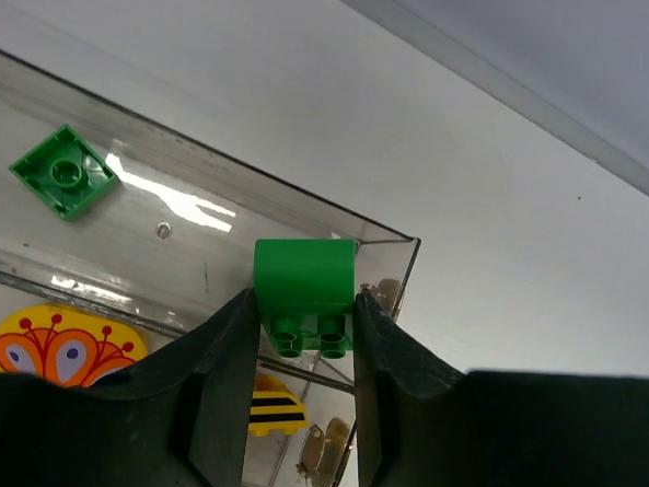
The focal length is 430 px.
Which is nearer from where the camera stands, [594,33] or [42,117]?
[42,117]

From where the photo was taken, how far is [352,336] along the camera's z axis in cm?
14.4

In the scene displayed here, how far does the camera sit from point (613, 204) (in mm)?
344

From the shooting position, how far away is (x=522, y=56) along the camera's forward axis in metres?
0.307

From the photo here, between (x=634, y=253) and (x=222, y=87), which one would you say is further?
(x=634, y=253)

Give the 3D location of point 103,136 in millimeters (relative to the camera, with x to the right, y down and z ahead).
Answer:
(-112, -55, 215)

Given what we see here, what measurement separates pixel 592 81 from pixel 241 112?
25.0cm

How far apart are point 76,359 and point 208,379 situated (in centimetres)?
13.5

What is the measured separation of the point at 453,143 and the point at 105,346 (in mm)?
242

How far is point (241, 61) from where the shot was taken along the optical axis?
0.246 m

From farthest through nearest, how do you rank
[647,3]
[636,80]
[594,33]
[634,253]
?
[634,253]
[636,80]
[594,33]
[647,3]

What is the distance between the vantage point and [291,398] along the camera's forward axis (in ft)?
0.707

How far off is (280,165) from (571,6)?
0.644 feet

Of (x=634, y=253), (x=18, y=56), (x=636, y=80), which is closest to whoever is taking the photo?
(x=18, y=56)

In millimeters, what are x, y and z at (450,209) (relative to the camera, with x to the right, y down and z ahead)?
(85, -23, 291)

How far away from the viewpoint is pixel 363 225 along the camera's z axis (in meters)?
0.267

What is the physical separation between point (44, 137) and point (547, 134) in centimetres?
32.8

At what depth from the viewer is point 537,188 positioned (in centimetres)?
31.8

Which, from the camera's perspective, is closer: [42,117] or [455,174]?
[42,117]

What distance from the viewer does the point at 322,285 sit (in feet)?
0.442

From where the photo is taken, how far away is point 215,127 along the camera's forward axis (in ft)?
0.784

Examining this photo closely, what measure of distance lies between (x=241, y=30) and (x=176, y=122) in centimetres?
6.7

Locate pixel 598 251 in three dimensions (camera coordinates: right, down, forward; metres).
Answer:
(0.216, 0.006, 0.338)
